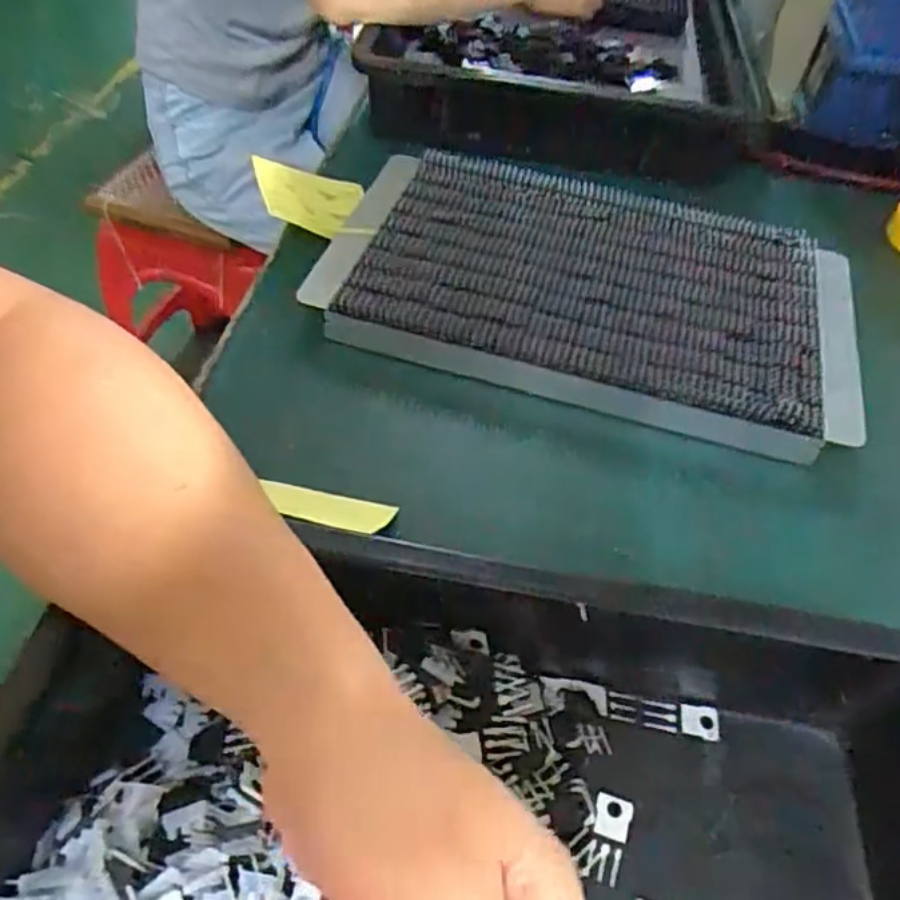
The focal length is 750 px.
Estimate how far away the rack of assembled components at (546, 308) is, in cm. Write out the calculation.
Edges: (299, 285), (867, 436)
Real size ≈ 44.4 cm
Apparent size = sqrt((867 - 299)^2 + (436 - 285)^2) = 588 px
Depth = focal length * real size / apparent size = 750 * 44.4 / 588 = 56.6 cm
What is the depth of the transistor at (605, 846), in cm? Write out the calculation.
Edges: (617, 796), (595, 881)
Real size ≈ 3.8 cm
Apparent size = sqrt((617 - 595)^2 + (881 - 796)^2) = 88 px
Depth = focal length * real size / apparent size = 750 * 3.8 / 88 = 32.4 cm
